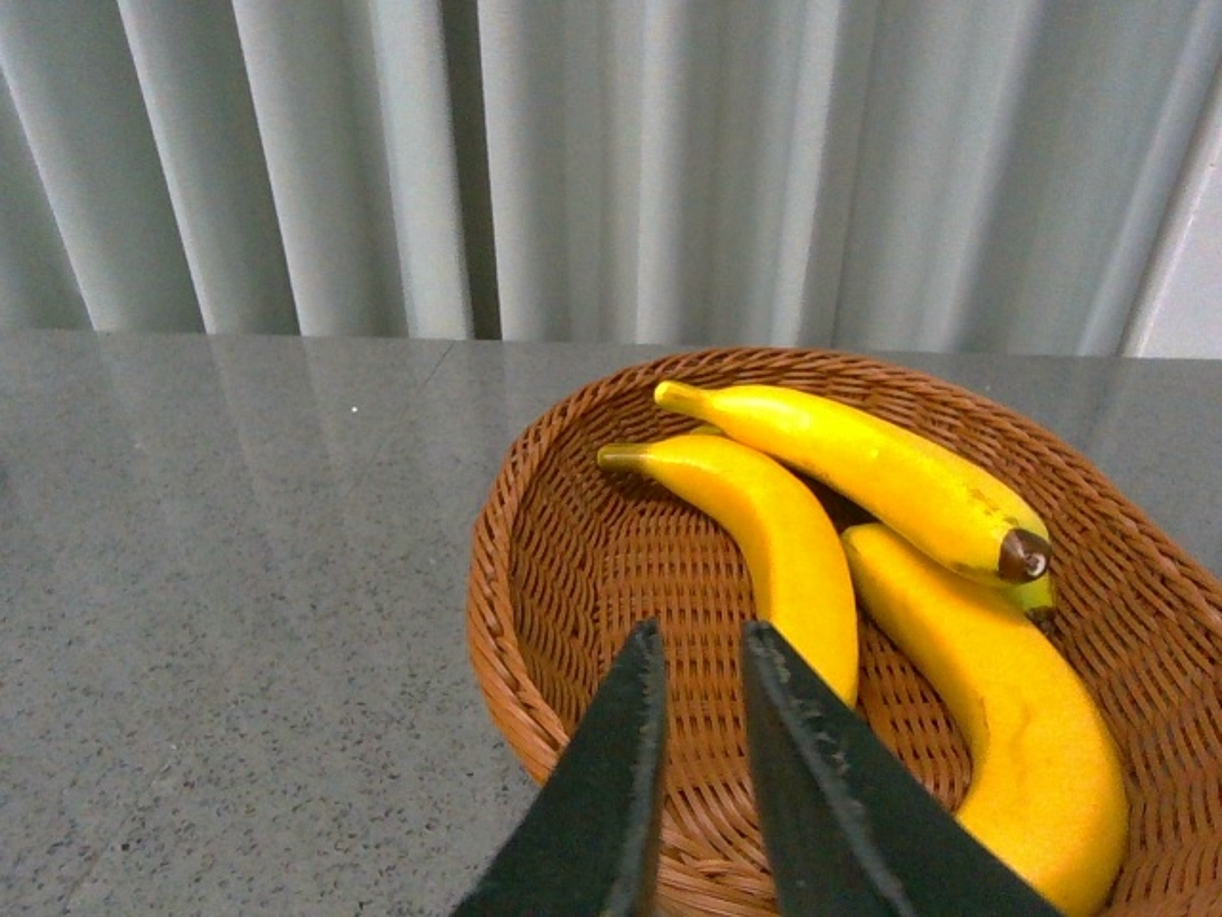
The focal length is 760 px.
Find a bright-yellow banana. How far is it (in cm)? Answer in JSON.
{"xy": [923, 488], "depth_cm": 28.7}
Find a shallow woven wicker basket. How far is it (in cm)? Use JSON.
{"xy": [587, 553], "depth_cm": 35.2}
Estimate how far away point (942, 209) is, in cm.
61.0
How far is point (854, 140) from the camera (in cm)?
58.2
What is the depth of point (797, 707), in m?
0.078
